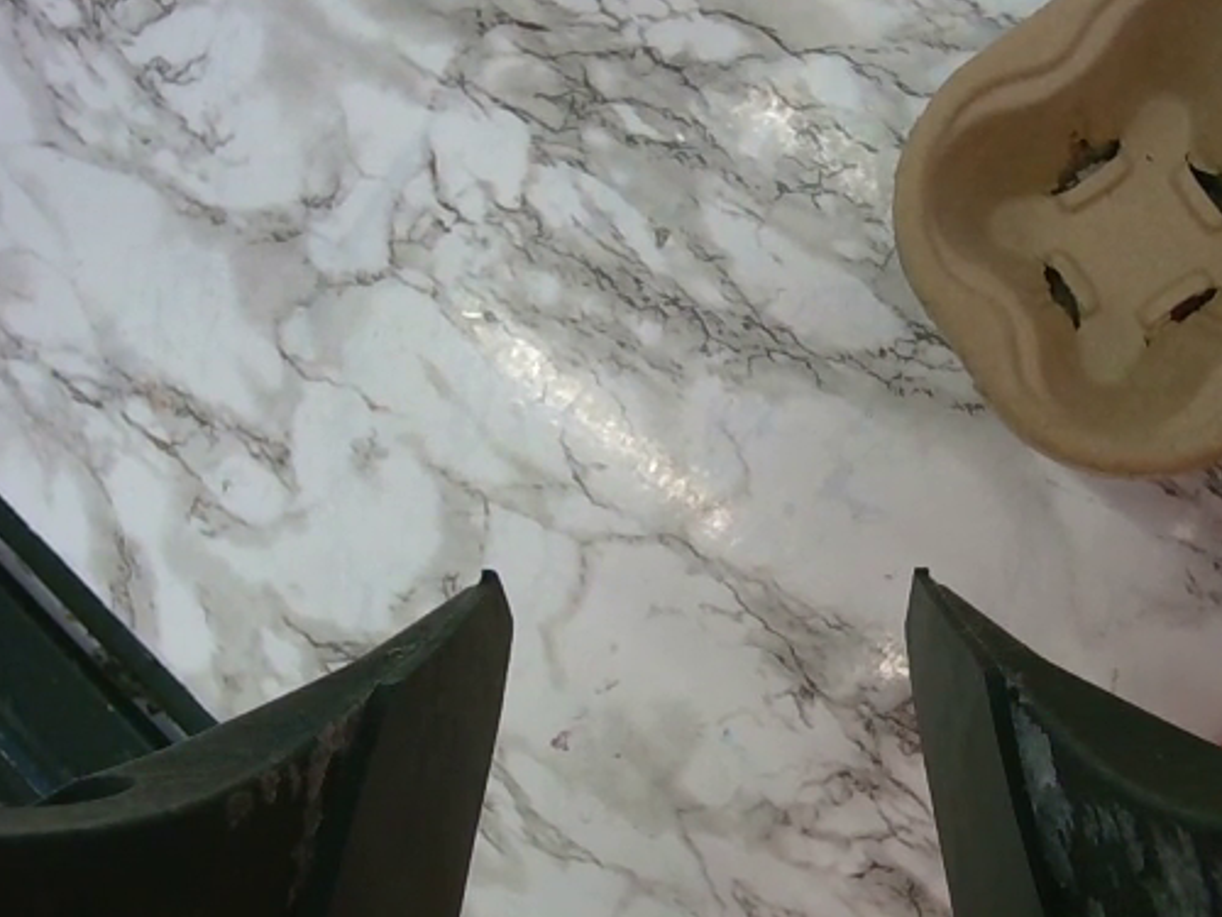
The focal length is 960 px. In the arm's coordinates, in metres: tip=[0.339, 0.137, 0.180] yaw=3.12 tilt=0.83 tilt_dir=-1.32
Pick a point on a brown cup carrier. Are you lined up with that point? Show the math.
Brown cup carrier: pixel (1186, 201)
Spot straight below the gripper: (873, 503)
Error right in the image: about 0.086 m
Error up in the image: about 0.083 m
Image right, in the arm's axes = (cos(yaw), sin(yaw)) = (cos(3.12), sin(3.12)) = (-1.000, 0.022)
Image up, in the arm's axes = (-sin(yaw), cos(yaw)) = (-0.022, -1.000)
Move = error right * image right + error up * image up = 0.086 * (-1.000, 0.022) + 0.083 * (-0.022, -1.000) = (-0.088, -0.081) m
Goal = tip + move = (0.339, 0.137) + (-0.088, -0.081) = (0.251, 0.056) m
Length of the move = sqrt((-0.088)^2 + (-0.081)^2) = 0.120 m
Lined up (within 0.02 m)? 0.120 >= 0.02, so no
